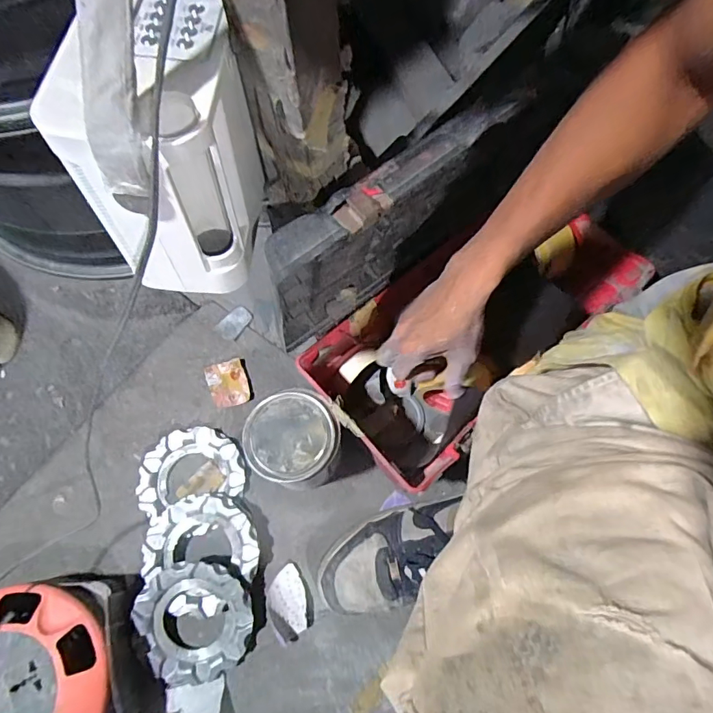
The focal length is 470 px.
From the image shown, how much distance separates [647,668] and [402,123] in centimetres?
81.3

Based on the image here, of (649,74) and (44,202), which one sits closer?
(649,74)

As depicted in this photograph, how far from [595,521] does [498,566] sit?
59mm

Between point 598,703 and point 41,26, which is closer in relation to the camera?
point 598,703

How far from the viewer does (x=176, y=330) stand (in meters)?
0.69

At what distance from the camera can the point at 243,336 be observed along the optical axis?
694mm

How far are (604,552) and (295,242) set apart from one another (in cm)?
27.4

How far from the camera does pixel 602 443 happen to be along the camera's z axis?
29.1cm

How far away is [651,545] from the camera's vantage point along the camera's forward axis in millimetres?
239

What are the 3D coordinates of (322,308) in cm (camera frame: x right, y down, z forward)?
(-3.9, -5.4, 53.0)

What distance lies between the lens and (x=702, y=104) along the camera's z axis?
33.5 cm

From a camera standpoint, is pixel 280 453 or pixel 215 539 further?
pixel 215 539

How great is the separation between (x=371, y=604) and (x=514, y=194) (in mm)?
453

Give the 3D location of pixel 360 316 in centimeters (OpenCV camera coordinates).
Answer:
(0.4, -4.7, 55.0)

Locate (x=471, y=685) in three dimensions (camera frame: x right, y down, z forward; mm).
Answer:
(52, 148, 210)

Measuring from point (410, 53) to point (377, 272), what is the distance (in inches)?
18.30

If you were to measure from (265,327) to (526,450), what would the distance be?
47.1 centimetres

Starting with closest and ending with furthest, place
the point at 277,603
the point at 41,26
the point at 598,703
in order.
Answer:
the point at 598,703, the point at 41,26, the point at 277,603

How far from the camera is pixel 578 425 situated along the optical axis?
303 millimetres

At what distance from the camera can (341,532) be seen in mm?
596

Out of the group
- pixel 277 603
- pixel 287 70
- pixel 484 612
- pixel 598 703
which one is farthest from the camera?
pixel 277 603

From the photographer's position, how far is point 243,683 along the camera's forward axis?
1.763 ft

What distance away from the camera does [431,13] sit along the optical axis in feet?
2.51
